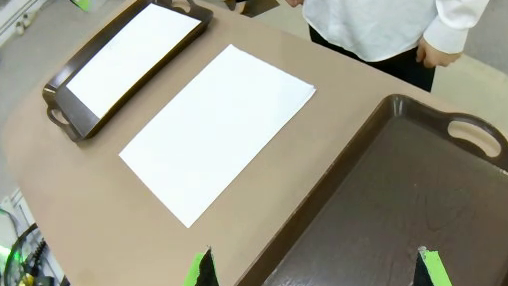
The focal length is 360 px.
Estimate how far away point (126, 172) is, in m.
0.600
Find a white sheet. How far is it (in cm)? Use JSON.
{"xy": [193, 149], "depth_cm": 60.4}
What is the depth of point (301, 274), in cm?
44.9
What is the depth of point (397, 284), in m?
0.407
